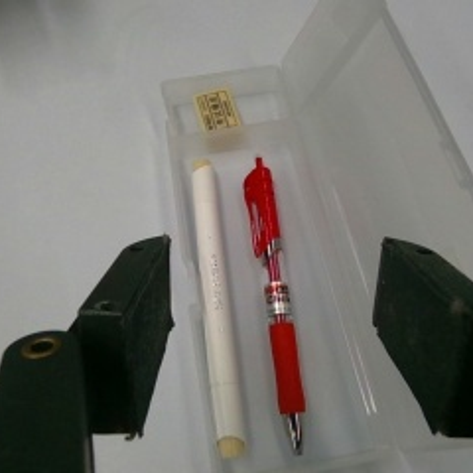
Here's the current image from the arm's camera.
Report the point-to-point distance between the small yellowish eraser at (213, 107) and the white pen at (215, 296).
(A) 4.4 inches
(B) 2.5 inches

(A)

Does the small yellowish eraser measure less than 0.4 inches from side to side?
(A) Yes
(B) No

(B)

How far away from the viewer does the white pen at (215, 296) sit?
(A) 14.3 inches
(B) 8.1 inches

(B)

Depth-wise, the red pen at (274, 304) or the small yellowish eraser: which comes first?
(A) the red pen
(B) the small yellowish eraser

(A)

